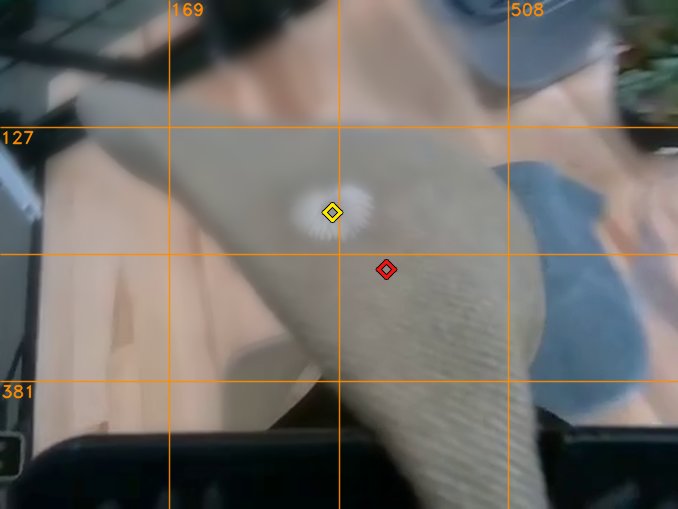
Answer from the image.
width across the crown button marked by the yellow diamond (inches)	0.5
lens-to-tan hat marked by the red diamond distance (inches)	2.6
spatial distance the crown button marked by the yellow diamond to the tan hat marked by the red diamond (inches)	0.5
